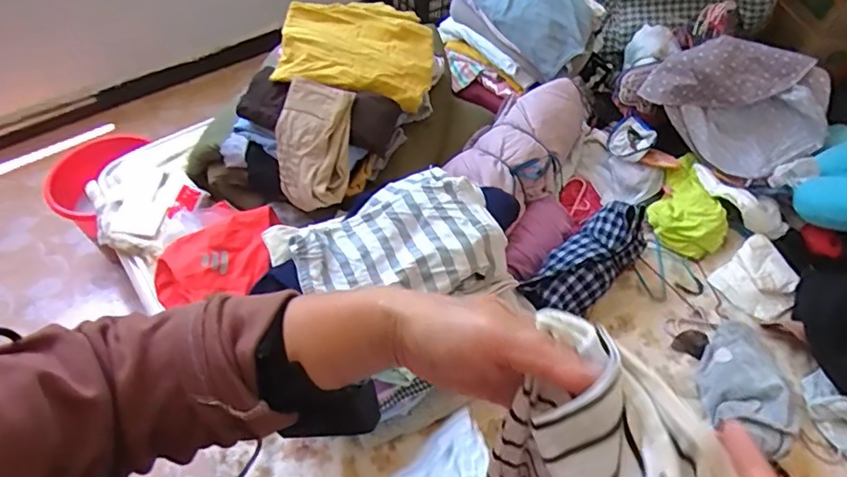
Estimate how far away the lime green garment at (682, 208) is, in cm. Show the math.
Opposite edges: (665, 169), (716, 251)
Actual size ≈ 19.7 cm
Apparent size = √((716 − 665)² + (251 − 169)²) = 97 px
Focal length ≈ 540 px
Distance = focal length × actual size / apparent size = 540 × 19.7 / 97 = 109.7 cm
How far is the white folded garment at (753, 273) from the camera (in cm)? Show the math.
Opposite edges: (733, 255), (787, 311)
Actual size ≈ 14.8 cm
Apparent size = √((787 − 733)² + (311 − 255)²) = 78 px
Distance = focal length × actual size / apparent size = 540 × 14.8 / 78 = 102.5 cm
